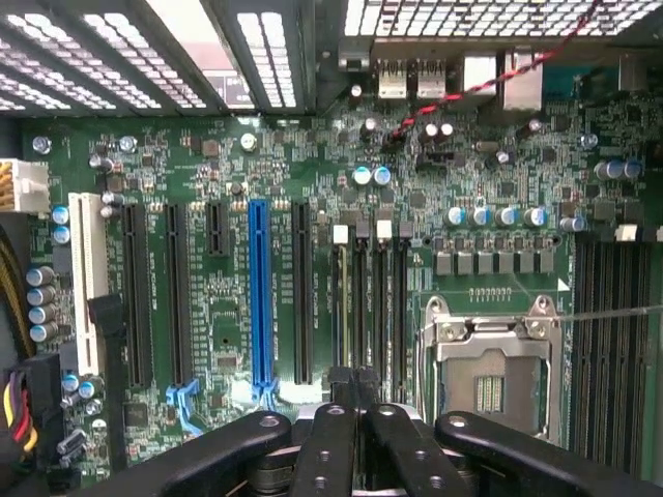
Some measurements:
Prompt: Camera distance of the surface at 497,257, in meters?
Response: 0.203 m.

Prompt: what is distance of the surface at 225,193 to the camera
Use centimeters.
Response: 20.2 cm.

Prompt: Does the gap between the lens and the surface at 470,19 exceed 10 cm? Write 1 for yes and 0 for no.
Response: 1

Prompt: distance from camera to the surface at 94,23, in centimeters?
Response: 10.8 cm.

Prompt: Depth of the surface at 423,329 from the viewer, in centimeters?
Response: 20.7 cm.

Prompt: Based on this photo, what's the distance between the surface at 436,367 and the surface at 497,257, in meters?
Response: 0.063 m.

